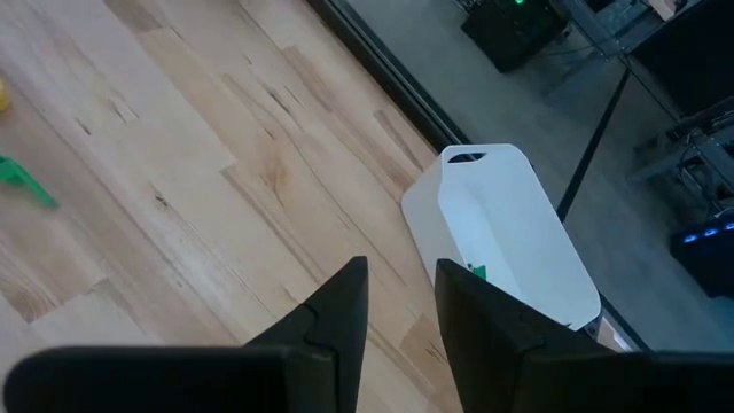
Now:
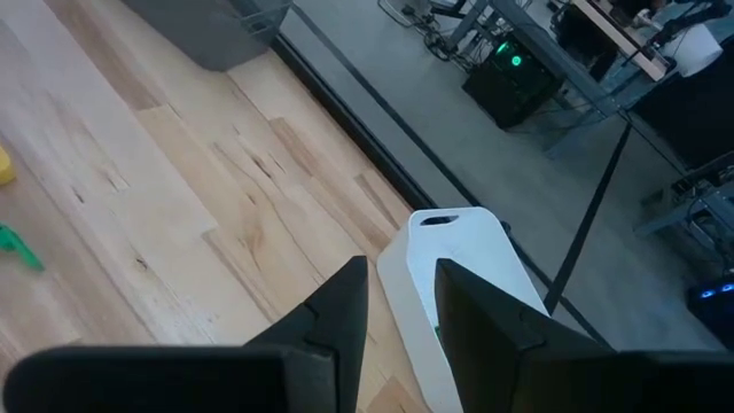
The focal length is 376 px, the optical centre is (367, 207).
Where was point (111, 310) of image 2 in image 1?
[136, 250]
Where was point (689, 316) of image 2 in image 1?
[671, 259]
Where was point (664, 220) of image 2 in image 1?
[657, 167]
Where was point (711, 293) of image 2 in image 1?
[694, 237]
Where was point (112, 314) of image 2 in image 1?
[138, 255]
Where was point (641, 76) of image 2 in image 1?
[650, 15]
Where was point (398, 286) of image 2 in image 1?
[427, 225]
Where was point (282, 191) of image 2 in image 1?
[301, 126]
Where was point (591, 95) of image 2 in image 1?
[595, 37]
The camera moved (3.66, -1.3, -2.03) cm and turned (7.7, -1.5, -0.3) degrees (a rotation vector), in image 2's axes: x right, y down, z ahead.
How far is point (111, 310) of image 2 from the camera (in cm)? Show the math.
Match in image 1: (136, 250)
Lens distortion: small
With the camera's turn undone = (136, 250) rotated by (-7.7, 1.5, 0.3) degrees = (144, 300)
Disparity in x = 144 - 111 = 33 px
Pixels from centre = 144 - 367 = -223 px
Depth = (focal length × move right - pixels from centre × move ahead) / disparity = (376 × 3.66 - (-223) × (-2.03)) / 33 = (1376.16 - 452.69) / 33 = 923.47 / 33 = 28.0 cm
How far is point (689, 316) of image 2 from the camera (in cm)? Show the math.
Match in image 1: (671, 259)
Lens distortion: small
With the camera's turn undone = (671, 259) rotated by (-7.7, 1.5, 0.3) degrees = (696, 315)
Disparity in x = 696 - 689 = 7 px, too small to triangulate
Depth by eye ≈ 256.5 cm
